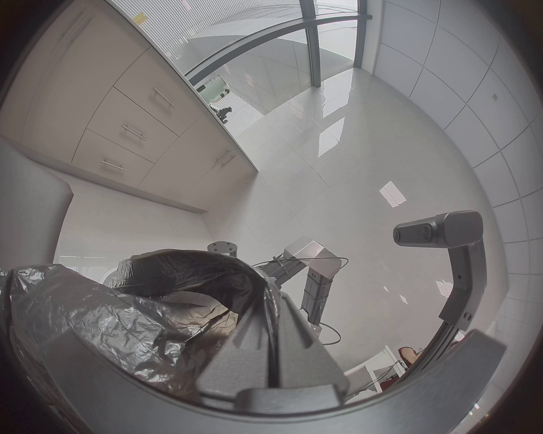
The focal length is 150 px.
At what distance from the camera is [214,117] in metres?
0.711

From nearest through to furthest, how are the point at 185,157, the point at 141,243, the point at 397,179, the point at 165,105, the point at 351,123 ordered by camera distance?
the point at 165,105
the point at 141,243
the point at 185,157
the point at 397,179
the point at 351,123

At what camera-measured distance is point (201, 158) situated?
0.909m

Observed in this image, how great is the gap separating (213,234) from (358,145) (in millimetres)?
1688

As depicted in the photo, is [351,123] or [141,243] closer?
[141,243]

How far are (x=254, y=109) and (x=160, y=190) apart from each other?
1239 millimetres

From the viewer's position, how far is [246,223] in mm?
1361

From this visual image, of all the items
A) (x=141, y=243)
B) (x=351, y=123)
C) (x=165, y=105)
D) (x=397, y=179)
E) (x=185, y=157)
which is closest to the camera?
(x=165, y=105)

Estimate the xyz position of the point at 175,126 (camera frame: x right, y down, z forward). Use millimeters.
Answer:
(-504, -484, 615)

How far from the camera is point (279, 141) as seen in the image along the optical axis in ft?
4.612

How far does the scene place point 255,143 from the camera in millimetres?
1479

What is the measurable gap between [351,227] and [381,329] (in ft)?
3.245

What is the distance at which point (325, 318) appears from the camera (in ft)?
3.443

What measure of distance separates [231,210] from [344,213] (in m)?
1.042

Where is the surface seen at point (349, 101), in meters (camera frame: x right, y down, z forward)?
(0.897, -1.324, 1.261)

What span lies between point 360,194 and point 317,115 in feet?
3.190

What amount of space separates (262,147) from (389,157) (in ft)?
4.160

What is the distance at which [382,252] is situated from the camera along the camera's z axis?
100.8 centimetres

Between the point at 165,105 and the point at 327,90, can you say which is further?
the point at 327,90

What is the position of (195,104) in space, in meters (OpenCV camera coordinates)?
(-0.387, -0.579, 0.583)

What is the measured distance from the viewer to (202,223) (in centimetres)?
145.2

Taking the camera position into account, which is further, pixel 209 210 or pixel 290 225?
pixel 209 210

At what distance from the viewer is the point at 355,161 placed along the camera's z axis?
3.842 feet
